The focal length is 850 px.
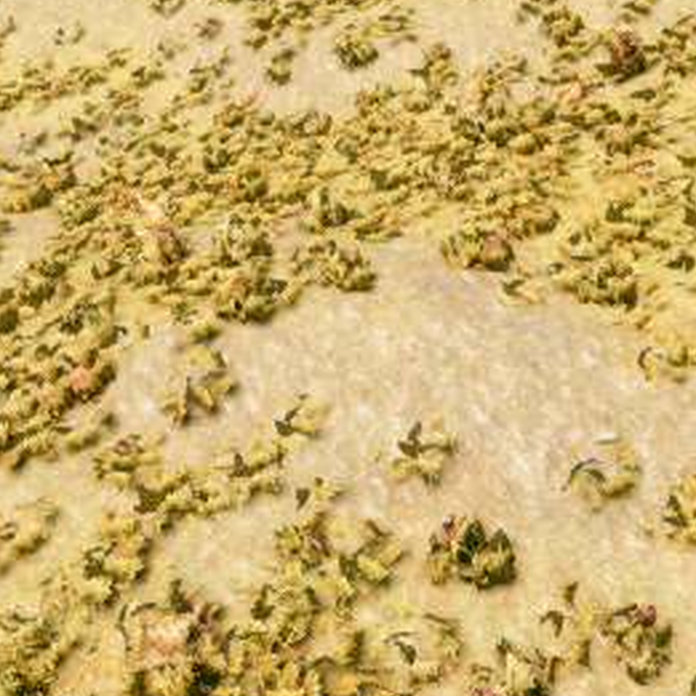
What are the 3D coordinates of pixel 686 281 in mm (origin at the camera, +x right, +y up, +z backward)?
(3479, 667, -8541)

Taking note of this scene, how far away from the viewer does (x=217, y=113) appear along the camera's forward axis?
13.4m

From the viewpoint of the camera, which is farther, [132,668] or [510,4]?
[510,4]

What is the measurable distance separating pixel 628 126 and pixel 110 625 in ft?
26.2

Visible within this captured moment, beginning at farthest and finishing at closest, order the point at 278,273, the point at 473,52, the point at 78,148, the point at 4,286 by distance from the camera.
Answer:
the point at 78,148
the point at 473,52
the point at 4,286
the point at 278,273

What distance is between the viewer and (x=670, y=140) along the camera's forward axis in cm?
1033

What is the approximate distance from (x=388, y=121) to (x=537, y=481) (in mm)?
6519

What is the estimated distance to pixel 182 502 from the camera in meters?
6.99

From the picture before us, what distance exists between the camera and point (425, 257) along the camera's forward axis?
9.16 metres

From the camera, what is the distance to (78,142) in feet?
45.4

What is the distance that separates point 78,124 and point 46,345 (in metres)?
6.31

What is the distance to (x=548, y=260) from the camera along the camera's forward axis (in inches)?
357

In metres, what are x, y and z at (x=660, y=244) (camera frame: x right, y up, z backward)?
(3.31, 1.08, -8.86)

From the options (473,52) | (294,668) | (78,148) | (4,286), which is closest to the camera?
(294,668)

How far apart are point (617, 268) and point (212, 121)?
749 cm

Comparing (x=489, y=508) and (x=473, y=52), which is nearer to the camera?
(x=489, y=508)

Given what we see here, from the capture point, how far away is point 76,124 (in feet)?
45.7

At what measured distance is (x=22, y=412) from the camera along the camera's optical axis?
26.5ft

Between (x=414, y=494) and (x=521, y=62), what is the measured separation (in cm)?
767

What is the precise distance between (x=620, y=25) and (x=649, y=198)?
14.4 feet

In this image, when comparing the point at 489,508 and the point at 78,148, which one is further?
the point at 78,148

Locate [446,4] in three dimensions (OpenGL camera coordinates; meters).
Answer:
(1.61, 5.38, -13.63)

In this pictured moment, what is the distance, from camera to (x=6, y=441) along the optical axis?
7886 mm
